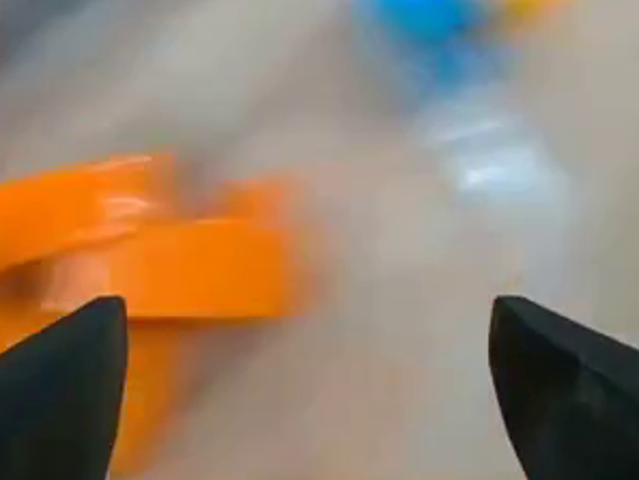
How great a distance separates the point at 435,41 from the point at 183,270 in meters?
0.14

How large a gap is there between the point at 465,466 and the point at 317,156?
156mm

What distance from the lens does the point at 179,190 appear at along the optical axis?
30.6 centimetres

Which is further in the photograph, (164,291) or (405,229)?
(405,229)

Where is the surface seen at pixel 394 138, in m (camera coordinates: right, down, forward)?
(0.034, -0.048, 0.330)

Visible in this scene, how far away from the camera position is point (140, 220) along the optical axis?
0.24 metres

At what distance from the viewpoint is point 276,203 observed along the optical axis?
315 mm

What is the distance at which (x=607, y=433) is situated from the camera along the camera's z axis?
0.08 m

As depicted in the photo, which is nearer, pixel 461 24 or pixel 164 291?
pixel 164 291

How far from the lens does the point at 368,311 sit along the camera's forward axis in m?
0.32

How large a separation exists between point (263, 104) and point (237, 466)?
161 mm

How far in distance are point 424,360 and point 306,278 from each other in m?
0.07

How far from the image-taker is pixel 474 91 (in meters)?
0.34

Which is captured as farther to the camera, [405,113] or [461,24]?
[405,113]

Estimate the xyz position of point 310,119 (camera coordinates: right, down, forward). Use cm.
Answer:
(-0.5, -5.6, 32.2)

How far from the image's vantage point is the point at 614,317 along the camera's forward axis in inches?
13.66

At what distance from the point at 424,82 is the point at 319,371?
0.14 m

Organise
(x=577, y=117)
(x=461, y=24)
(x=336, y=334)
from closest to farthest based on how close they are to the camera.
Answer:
(x=461, y=24) → (x=336, y=334) → (x=577, y=117)

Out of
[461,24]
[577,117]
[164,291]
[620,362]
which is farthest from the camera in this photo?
[577,117]

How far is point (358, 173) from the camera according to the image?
1.066 ft

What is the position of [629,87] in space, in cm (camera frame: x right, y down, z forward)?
(15.3, -7.6, 35.8)

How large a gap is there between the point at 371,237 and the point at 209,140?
86mm

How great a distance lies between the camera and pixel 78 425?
0.08 m
